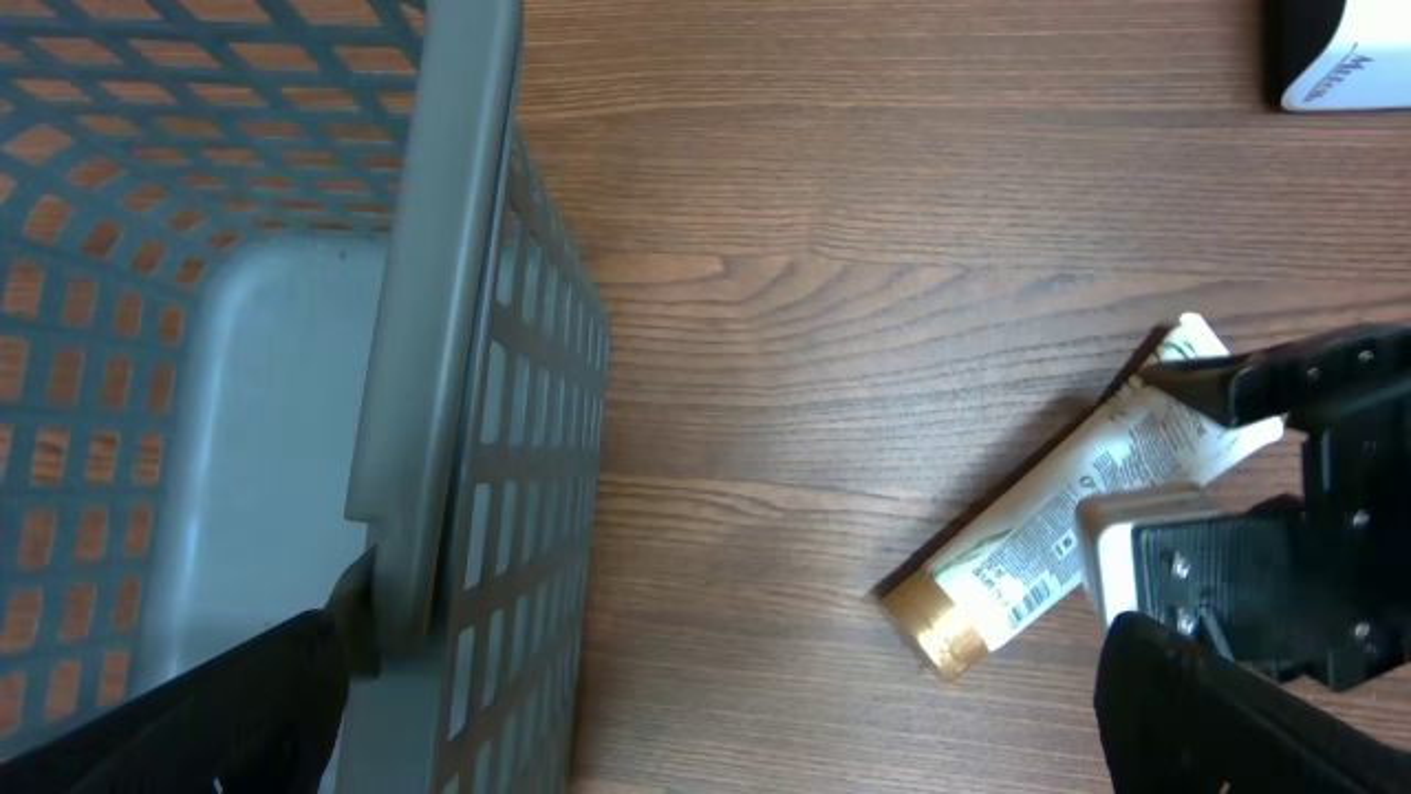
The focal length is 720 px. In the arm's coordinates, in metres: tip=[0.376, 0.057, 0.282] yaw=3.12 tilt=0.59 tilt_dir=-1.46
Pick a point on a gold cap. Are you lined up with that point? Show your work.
Gold cap: pixel (918, 605)
Going straight down, the gripper lands at: (756, 531)
Offset right in the image ≈ 0.075 m
Offset up in the image ≈ -0.030 m
Image right, in the arm's axes = (cos(yaw), sin(yaw)) = (cos(3.12), sin(3.12)) = (-1.000, 0.022)
Image up, in the arm's axes = (-sin(yaw), cos(yaw)) = (-0.022, -1.000)
Move = offset right * image right + offset up * image up = 0.075 * (-1.000, 0.022) + (-0.030) * (-0.022, -1.000) = (-0.074, 0.032) m
New position = tip + move = (0.376, 0.057) + (-0.074, 0.032) = (0.302, 0.089) m
Length of the move = sqrt((-0.074)^2 + 0.032^2) = 0.081 m
Lined up (within 0.02 m)? 0.081 >= 0.02, so no
